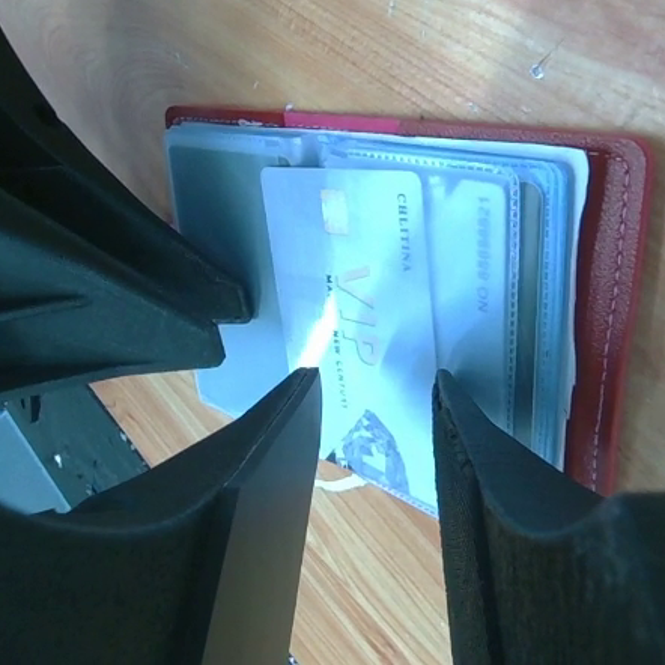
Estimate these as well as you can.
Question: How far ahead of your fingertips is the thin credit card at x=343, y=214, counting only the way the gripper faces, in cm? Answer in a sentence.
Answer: The forward distance from the fingertips along the tool axis to the thin credit card at x=343, y=214 is 3.6 centimetres.

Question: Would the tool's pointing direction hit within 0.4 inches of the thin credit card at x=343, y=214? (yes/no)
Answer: no

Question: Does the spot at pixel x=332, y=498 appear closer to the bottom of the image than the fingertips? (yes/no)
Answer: Yes.

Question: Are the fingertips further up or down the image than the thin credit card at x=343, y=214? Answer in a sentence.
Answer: The fingertips are further down in the image.

